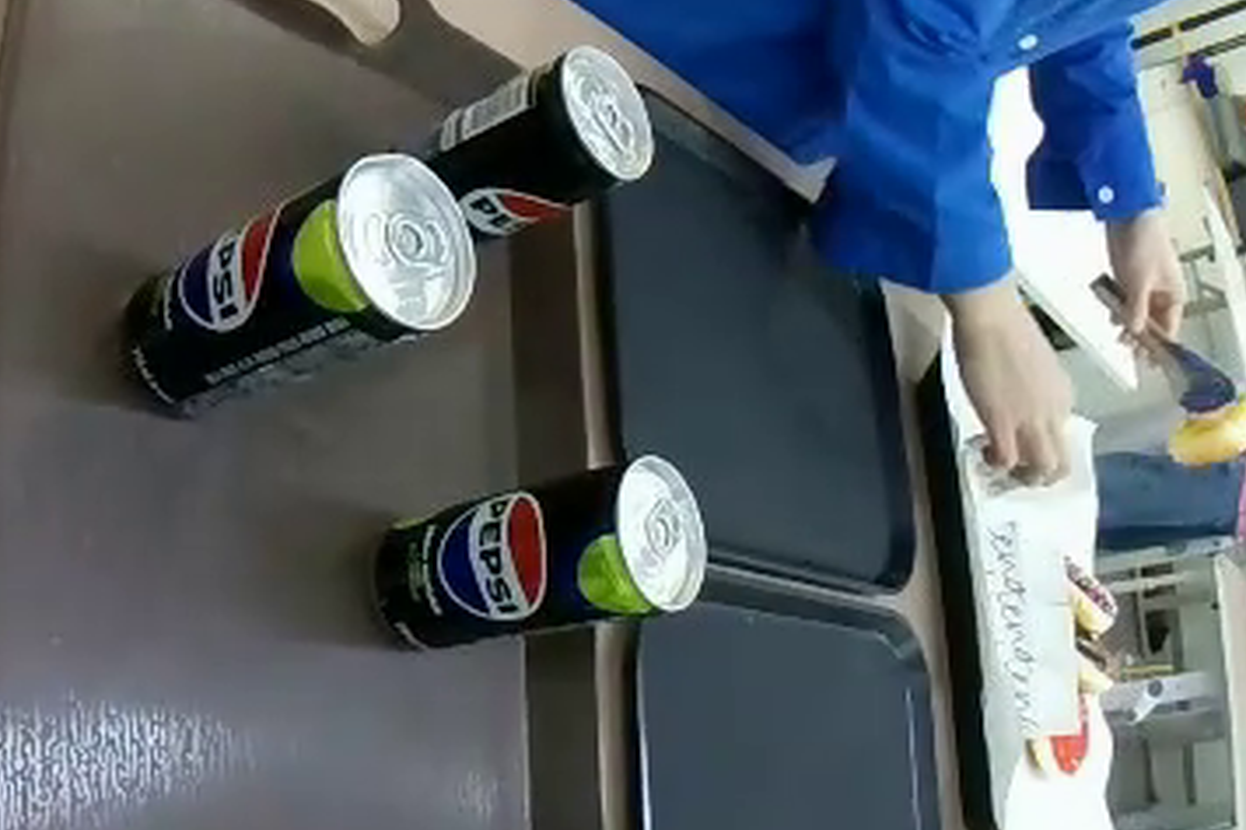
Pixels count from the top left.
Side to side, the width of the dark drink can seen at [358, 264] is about five centimetres.
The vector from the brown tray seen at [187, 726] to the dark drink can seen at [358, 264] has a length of seventeen centimetres.
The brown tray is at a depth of forty centimetres.
